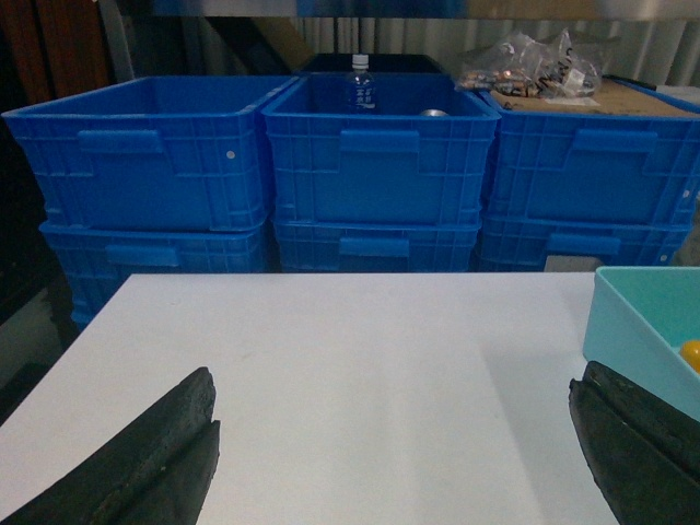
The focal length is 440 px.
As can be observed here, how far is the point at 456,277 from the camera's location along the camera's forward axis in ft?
2.051

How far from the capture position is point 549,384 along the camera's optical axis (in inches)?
17.40

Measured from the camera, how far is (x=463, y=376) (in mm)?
452

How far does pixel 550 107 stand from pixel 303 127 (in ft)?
1.348

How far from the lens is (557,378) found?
44.8 cm

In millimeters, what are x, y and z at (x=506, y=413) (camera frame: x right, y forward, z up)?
(135, 409, -131)

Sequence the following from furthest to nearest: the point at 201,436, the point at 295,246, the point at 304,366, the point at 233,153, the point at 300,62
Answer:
the point at 300,62, the point at 295,246, the point at 233,153, the point at 304,366, the point at 201,436

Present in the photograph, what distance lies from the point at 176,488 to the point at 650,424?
88 millimetres

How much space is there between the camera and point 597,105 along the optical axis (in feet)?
2.415

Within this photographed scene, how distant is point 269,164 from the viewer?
64.8 cm

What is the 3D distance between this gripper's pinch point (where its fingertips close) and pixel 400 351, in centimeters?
39.4

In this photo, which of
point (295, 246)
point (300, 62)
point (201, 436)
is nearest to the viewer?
point (201, 436)

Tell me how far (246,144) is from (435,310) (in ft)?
1.057

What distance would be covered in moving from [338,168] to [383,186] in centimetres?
6.7

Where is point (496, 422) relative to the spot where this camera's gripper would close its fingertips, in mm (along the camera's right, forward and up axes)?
(113, 300, -113)

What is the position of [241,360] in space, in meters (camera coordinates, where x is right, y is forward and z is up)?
(-0.129, 0.475, -0.094)

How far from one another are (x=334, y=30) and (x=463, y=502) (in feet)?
6.411

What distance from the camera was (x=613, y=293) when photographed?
1.323ft

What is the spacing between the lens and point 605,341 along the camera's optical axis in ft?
1.402

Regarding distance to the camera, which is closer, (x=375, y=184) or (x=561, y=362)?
(x=561, y=362)

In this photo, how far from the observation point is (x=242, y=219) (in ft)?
1.999

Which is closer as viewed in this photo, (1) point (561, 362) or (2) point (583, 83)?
(1) point (561, 362)

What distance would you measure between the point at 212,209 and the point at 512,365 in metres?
0.426

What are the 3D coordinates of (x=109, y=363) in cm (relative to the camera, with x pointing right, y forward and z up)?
(-26.7, 46.9, -9.7)

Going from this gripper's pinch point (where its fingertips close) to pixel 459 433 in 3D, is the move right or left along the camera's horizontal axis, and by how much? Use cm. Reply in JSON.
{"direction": "right", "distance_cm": 7.9}

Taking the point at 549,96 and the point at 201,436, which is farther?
the point at 549,96

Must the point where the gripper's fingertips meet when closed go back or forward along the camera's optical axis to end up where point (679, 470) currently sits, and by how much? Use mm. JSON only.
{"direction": "back", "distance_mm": 27}
